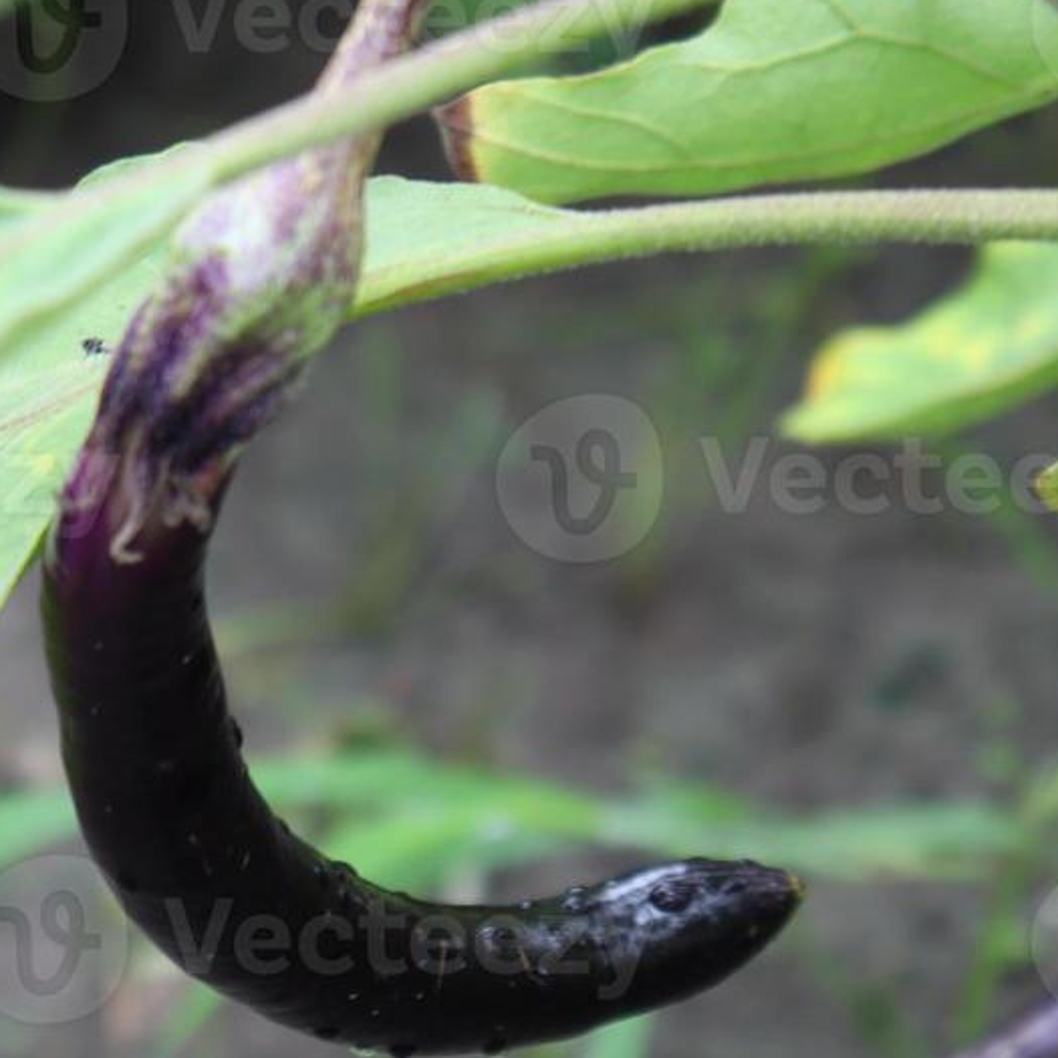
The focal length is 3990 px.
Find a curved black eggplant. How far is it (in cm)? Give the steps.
Pixel: (315, 899)
Edges: (55, 692), (641, 1012)
Size in pixels = sqrt((641 - 55)^2 + (1012 - 692)^2) = 668 px
Physical size ≈ 10.1 cm
Depth = focal length * physical size / size in pixels = 3990 * 10.1 / 668 = 60.3 cm
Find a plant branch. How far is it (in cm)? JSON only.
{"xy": [865, 224], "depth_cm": 56.6}
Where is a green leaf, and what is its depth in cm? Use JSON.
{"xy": [859, 59], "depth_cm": 64.7}
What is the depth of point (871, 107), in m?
0.65
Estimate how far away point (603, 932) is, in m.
0.64
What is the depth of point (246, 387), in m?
0.52
